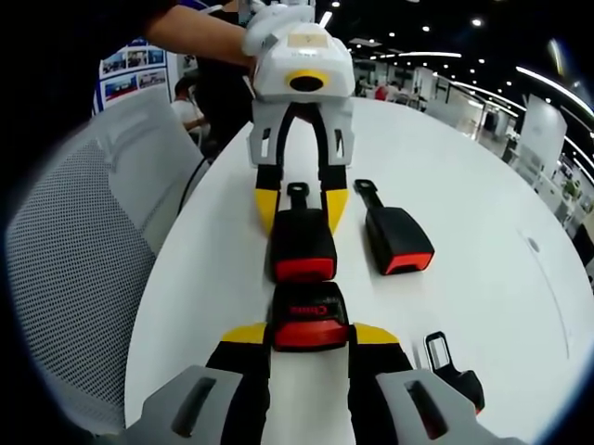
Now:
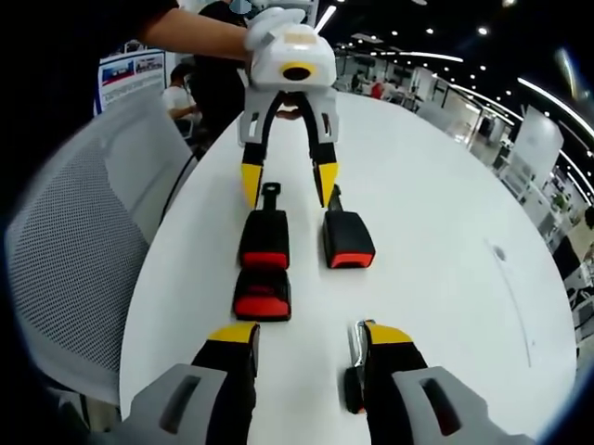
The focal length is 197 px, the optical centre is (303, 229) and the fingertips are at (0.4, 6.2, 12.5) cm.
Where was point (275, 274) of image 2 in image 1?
[322, 287]
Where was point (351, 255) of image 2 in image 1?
[408, 257]
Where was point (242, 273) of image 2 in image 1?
[277, 288]
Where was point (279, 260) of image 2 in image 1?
[324, 267]
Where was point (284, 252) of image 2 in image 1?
[329, 256]
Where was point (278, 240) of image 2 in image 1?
[318, 243]
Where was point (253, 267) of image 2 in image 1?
[291, 279]
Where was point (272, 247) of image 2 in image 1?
[311, 252]
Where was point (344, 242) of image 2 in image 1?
[398, 242]
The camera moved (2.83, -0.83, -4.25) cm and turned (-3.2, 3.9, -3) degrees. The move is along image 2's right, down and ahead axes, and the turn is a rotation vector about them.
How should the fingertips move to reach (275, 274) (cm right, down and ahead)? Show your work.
In image 1: (322, 287)
Lens distortion: small
Without the rotation = (322, 287) rotated by (3.2, -3.9, 3) degrees = (306, 276)
Parallax in x = 306 − 275 = 31 px
Pixels from centre = 306 − 303 = 3 px
Depth = (focal length × move right − pixels from centre × move ahead) ÷ parallax = (197 × 2.83 − 3 × (-4.25)) ÷ 31 = (557.51 − (-12.75)) ÷ 31 = 570.26 ÷ 31 = 18.4 cm
Right of the camera = (x − centre x) × depth ÷ focal length = (275 − 303) × 18.4 ÷ 197 = -2.6 cm
Down from the camera = (y − centre y) × depth ÷ focal length = (274 − 229) × 18.4 ÷ 197 = 4.2 cm
From the fingertips = (right, down, depth) − fingertips = (-2.6, 4.2, 18.4) − (0.4, 6.2, 12.5) = (-3.0, -2.0, 5.9) cm
If I closed now, would that point be between the fingertips? no
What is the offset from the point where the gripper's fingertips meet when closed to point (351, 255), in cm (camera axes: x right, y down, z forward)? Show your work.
In image 1: (408, 257)
Lens distortion: too large to triangulate
Estimated depth ≈ 19.9 cm
Right of the camera = (x − centre x) × depth ÷ focal length = (351 − 303) × 19.9 ÷ 197 = 4.8 cm
Down from the camera = (y − centre y) × depth ÷ focal length = (255 − 229) × 19.9 ÷ 197 = 2.6 cm
From the fingertips = (right, down, depth) − fingertips = (4.8, 2.6, 19.9) − (0.4, 6.2, 12.5) = (4.4, -3.6, 7.4) cm
If I closed now, would that point be between the fingertips? no
